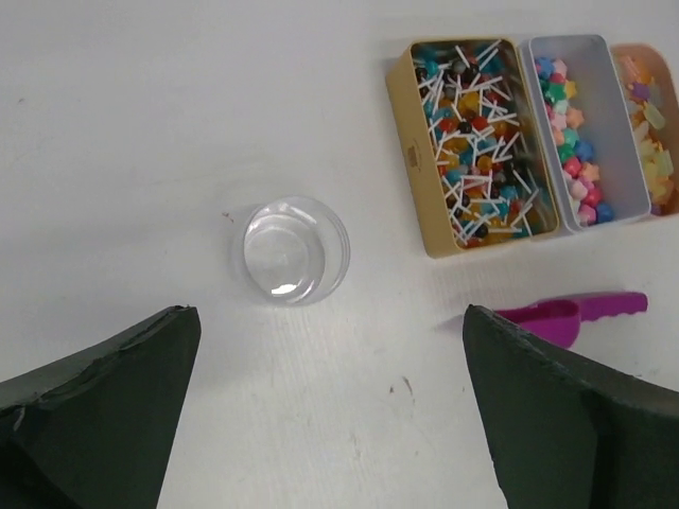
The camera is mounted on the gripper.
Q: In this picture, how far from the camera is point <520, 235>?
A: 0.451 m
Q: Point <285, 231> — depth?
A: 0.395 m
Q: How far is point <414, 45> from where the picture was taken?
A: 0.399 m
